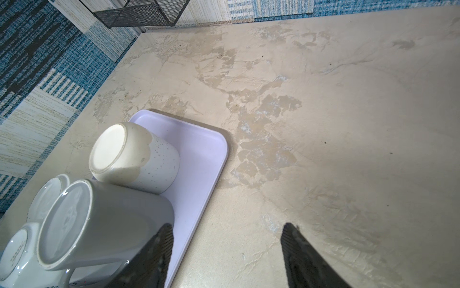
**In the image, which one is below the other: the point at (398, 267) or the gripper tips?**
the point at (398, 267)

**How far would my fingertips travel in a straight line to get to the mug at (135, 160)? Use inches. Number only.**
6.5

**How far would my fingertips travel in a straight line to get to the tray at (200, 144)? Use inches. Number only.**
7.7

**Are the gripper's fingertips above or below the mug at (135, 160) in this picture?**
below

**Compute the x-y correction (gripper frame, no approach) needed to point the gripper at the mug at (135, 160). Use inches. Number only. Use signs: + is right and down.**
[-4.6, 1.0]

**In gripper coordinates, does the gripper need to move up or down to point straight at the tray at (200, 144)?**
down

